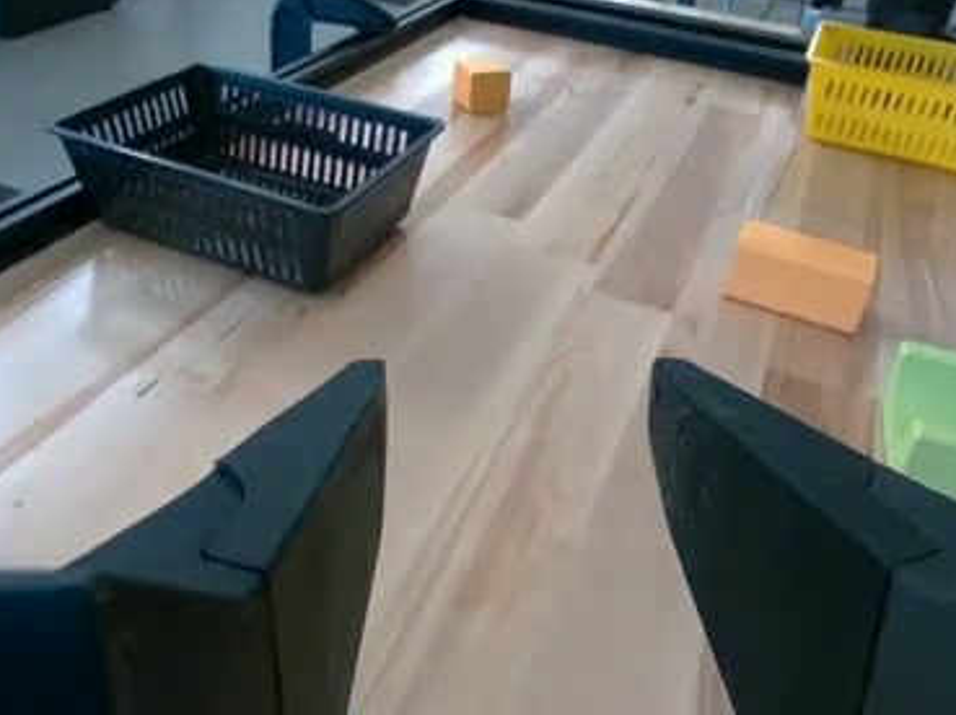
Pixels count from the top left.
### i wonder if the orange block at pixel <801, 275> is wider than 20 millimeters
A) Yes
B) No
A

### Guess the length of the orange block at pixel <801, 275>.
A) 57 millimeters
B) 33 millimeters
A

### Depth of the orange block at pixel <801, 275> from the viewer?
A) 129 millimeters
B) 75 millimeters
C) 221 millimeters
D) 379 millimeters
D

